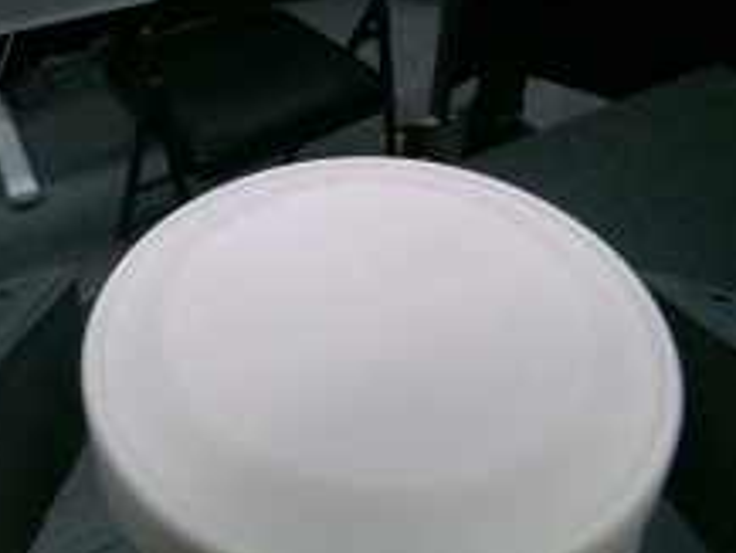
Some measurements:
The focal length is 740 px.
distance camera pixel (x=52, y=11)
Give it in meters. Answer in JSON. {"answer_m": 2.001}
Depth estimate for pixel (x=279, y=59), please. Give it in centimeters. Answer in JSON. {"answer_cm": 134.2}
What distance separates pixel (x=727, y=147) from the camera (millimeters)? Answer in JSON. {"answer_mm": 719}
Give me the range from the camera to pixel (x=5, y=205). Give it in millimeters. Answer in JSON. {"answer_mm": 1822}
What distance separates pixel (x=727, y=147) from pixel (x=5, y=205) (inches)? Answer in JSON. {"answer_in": 66.4}
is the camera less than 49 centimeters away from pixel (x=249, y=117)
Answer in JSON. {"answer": false}
